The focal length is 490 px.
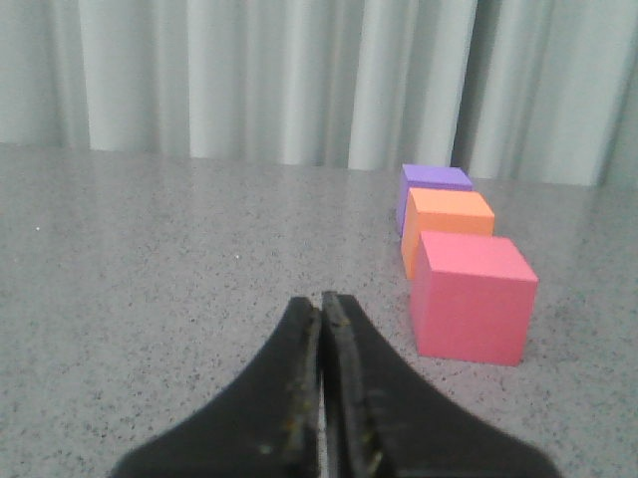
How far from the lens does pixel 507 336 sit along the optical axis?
0.291m

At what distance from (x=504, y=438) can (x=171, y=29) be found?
2.338ft

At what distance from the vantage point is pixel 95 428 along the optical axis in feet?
0.770

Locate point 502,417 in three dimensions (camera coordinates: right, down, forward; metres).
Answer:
(0.096, 0.105, 0.257)

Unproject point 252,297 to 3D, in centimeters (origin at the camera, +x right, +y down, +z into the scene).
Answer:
(-4.9, 5.8, 35.4)

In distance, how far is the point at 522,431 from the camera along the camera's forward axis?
0.249 meters

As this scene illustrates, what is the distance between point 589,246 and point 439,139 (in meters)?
0.270

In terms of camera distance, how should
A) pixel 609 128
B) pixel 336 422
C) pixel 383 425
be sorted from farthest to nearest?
pixel 609 128 → pixel 336 422 → pixel 383 425

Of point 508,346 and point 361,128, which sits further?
point 361,128

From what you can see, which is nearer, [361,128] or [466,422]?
[466,422]

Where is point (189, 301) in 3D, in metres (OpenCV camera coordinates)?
(-0.091, 0.059, 0.345)

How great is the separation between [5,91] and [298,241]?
516 millimetres

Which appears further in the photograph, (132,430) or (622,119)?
(622,119)

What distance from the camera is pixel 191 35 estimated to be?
2.131 feet

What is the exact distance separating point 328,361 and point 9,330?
0.278 metres

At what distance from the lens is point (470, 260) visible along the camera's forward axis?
0.295 m

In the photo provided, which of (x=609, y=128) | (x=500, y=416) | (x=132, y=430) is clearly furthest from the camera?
(x=609, y=128)

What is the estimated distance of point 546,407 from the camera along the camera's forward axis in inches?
10.51

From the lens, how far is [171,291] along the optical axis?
356 mm

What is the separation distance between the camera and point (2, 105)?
68.9 cm

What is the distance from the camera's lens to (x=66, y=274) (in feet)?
1.219

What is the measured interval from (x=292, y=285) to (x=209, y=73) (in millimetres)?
412

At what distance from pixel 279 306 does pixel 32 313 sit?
16.1cm
